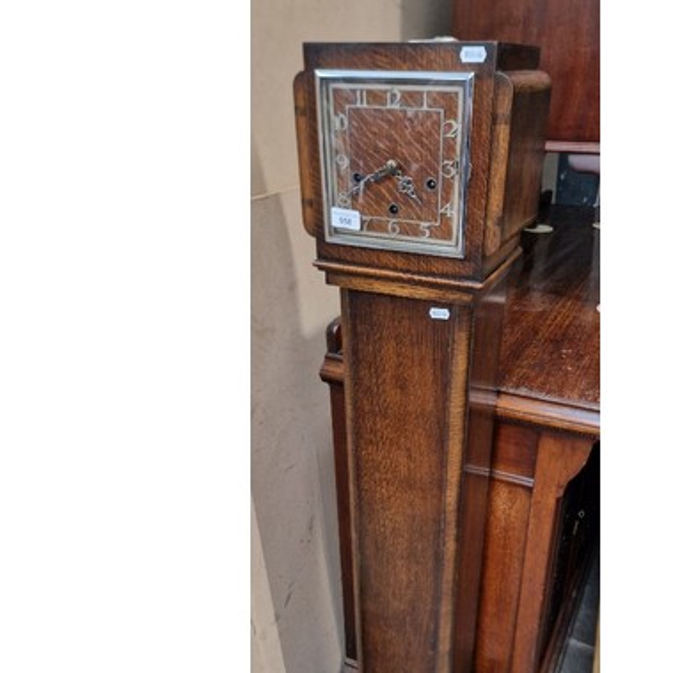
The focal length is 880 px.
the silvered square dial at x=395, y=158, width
219 millimetres
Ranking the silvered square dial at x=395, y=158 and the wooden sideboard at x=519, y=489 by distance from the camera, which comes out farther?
the wooden sideboard
